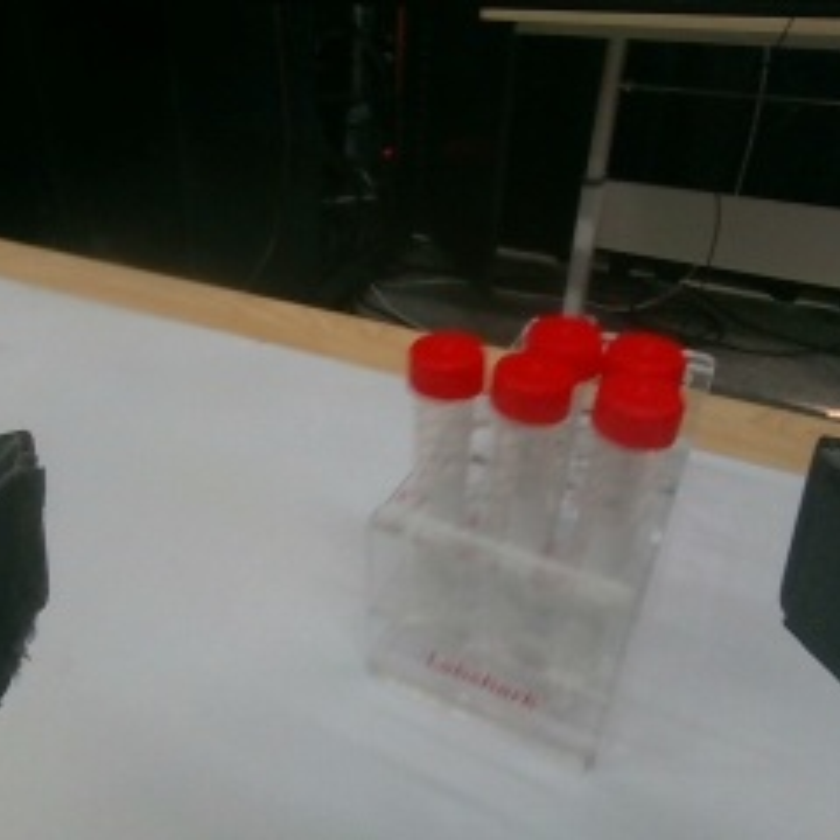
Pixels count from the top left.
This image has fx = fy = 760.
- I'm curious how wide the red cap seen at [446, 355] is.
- To fit around the red cap seen at [446, 355], the fingers should spread 1.9 centimeters.
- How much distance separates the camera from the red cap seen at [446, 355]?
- The camera's distance to the red cap seen at [446, 355] comes out to 19.9 centimeters.
